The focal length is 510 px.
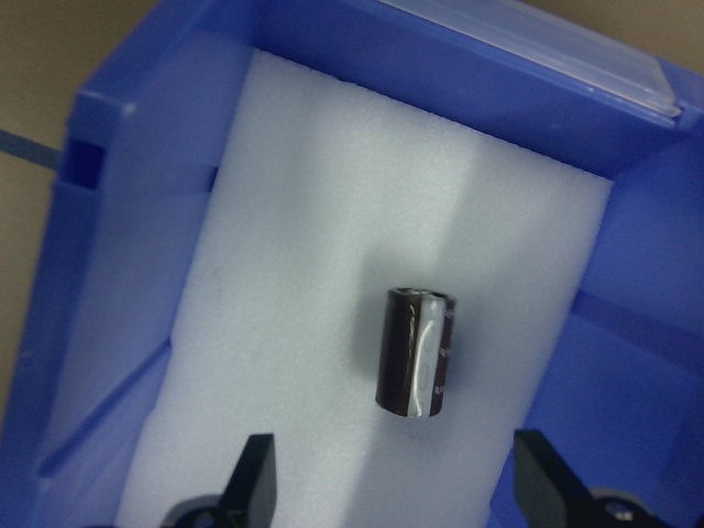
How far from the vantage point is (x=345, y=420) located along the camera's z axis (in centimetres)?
27.1

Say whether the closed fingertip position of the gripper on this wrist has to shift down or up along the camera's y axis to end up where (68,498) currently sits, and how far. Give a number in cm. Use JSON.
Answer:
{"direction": "down", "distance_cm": 3.4}

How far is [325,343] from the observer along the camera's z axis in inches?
10.37

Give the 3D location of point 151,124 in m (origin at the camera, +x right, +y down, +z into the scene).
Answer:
(-0.068, -0.044, 0.165)

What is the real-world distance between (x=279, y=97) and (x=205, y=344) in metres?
0.130

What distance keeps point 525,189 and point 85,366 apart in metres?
0.210

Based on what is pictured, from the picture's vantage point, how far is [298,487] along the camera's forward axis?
0.904 ft

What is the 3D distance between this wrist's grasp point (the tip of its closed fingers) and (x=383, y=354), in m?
0.089

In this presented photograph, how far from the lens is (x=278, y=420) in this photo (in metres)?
0.269

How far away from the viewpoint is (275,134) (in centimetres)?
24.8

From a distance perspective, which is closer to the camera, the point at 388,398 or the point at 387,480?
the point at 388,398

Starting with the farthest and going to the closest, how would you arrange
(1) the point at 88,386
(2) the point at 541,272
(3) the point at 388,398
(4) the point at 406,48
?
(2) the point at 541,272 > (3) the point at 388,398 > (4) the point at 406,48 > (1) the point at 88,386

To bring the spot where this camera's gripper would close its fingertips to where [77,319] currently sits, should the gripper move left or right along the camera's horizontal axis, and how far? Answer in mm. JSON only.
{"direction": "left", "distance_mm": 99}

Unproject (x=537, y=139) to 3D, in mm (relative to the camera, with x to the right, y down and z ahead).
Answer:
(86, -58, 244)

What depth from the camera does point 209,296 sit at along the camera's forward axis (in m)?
0.258

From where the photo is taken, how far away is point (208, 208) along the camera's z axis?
25.3 cm

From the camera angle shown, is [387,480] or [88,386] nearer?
[88,386]

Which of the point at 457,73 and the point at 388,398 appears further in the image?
the point at 388,398

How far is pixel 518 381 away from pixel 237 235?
167mm

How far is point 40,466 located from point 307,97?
0.185 meters

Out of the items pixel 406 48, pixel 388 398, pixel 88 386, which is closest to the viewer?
pixel 88 386

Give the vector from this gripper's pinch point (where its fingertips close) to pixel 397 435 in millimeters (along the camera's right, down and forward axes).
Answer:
(10, 34, 114)

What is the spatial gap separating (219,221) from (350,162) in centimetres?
7.2

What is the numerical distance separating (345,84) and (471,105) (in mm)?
61

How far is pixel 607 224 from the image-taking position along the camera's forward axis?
257mm

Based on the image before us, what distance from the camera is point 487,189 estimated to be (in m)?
0.256

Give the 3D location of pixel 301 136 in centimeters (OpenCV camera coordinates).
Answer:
(-2.8, -6.0, 24.8)
